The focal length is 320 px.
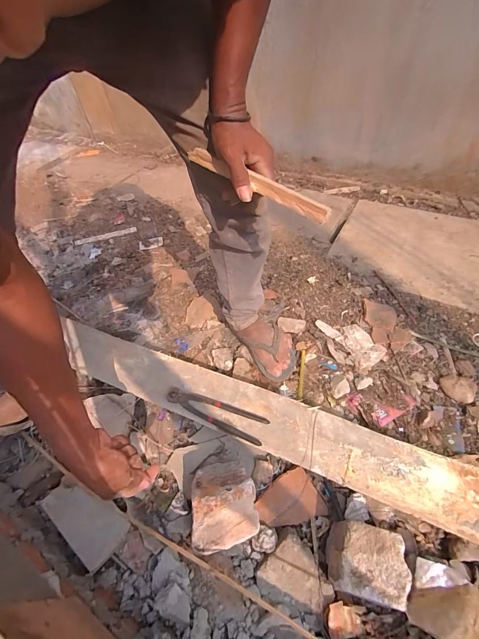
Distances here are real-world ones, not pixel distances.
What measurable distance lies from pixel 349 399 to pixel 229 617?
48.2 centimetres

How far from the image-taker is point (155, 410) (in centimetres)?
75.2

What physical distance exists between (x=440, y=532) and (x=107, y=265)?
3.817 feet

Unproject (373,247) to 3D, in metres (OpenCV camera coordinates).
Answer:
(0.506, -0.273, 1.194)

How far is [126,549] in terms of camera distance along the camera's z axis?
578 mm

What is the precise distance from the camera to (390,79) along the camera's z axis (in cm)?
118.3

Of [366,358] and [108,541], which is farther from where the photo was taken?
[366,358]

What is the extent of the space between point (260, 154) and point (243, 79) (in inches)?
3.44

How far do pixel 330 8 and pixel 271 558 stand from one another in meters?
1.604

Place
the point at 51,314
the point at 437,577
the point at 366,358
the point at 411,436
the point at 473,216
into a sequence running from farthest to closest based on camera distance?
the point at 473,216, the point at 366,358, the point at 411,436, the point at 437,577, the point at 51,314

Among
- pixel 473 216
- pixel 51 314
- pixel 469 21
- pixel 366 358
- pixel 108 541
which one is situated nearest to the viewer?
pixel 51 314

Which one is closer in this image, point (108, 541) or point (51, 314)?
point (51, 314)

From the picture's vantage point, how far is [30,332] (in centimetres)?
34.9

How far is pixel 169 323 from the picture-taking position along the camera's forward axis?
0.939 meters

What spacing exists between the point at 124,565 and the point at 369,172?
163.8 cm

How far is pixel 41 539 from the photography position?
1.834ft

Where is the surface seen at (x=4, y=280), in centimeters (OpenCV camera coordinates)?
(-23.5, -3.9, 31.7)

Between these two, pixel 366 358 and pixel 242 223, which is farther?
pixel 366 358

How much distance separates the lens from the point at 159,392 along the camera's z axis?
28.05 inches

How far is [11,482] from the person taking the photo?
65.0cm

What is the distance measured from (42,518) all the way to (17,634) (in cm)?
36.9

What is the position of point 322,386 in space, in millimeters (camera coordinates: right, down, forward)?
(207, 169, 794)

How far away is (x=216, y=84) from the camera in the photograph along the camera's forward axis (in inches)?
15.38
